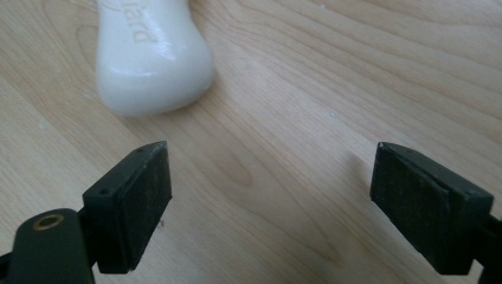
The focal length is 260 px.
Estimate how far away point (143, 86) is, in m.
0.101
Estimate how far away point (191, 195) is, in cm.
11.6
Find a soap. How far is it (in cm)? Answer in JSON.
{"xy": [150, 53], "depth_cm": 9.9}
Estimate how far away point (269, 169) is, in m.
0.114
